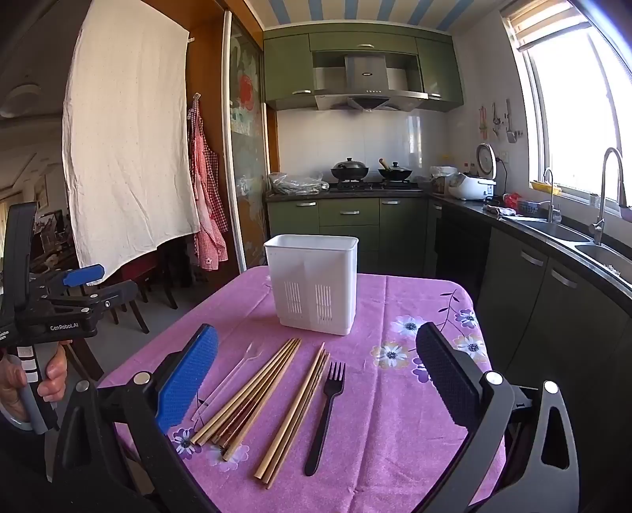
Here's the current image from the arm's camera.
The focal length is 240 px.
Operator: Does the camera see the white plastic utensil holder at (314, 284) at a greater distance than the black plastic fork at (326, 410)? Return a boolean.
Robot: true
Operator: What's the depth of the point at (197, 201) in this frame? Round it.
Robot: Looks like 1.2 m.
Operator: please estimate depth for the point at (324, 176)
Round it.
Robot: The camera is 2.3 m from the point at (324, 176).
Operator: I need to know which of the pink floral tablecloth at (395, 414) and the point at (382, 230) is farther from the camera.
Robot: The point at (382, 230) is further away.
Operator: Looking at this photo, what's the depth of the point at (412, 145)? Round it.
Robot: 2.1 m or so.
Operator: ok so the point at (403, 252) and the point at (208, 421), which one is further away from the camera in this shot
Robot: That would be the point at (403, 252).
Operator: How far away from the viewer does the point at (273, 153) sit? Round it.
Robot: Estimated at 2.1 m.
